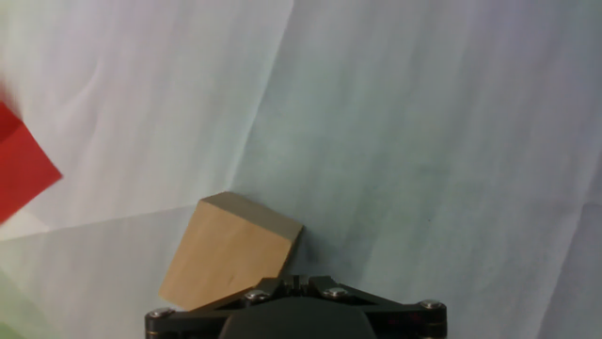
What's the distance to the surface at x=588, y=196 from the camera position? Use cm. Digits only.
27.9
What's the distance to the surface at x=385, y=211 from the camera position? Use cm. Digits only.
28.8
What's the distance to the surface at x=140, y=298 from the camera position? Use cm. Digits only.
29.9
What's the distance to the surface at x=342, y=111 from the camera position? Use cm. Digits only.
28.8
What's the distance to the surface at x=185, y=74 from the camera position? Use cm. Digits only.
29.3
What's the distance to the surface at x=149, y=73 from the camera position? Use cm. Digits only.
29.5
